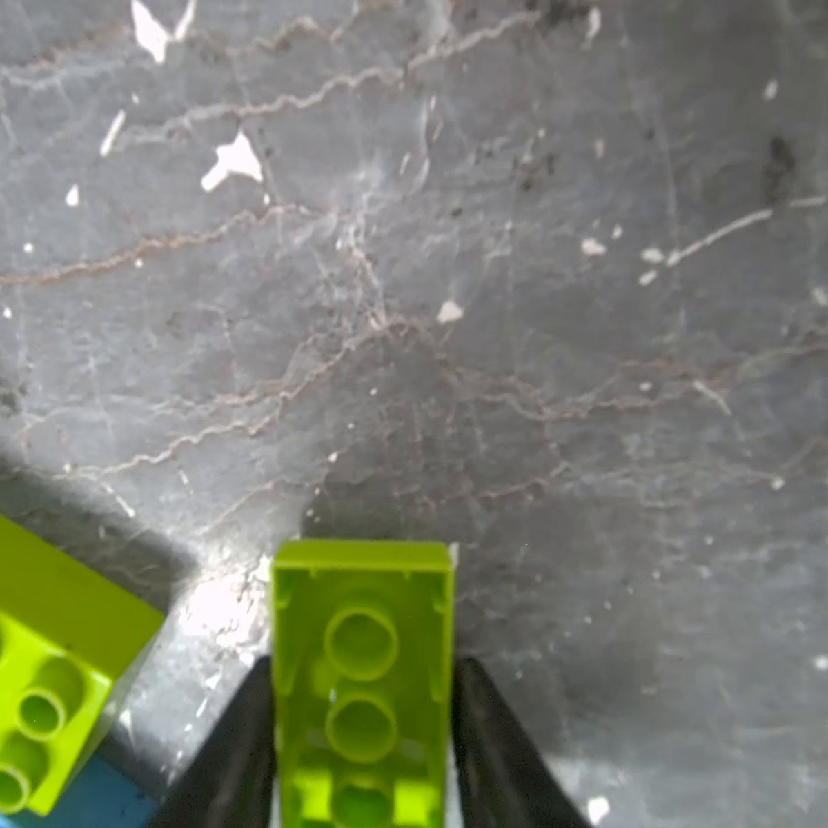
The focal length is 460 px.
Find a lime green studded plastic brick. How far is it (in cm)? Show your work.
Position in the image: (362, 596)
Edge pixels: (273, 684), (450, 684)
Size in the image = 450 - 273 = 177 px
Actual size: about 3.1 cm
Distance = focal length * actual size / size in the image = 460 * 3.1 / 177 = 8.1 cm
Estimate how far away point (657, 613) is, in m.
0.091
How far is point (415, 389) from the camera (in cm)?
8.8
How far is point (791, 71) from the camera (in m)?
0.075
